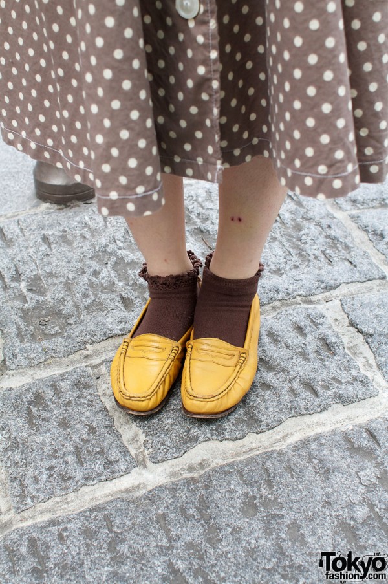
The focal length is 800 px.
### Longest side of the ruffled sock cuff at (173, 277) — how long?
3 inches

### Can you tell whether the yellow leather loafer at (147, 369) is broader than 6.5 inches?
no

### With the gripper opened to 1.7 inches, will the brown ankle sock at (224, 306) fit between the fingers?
no

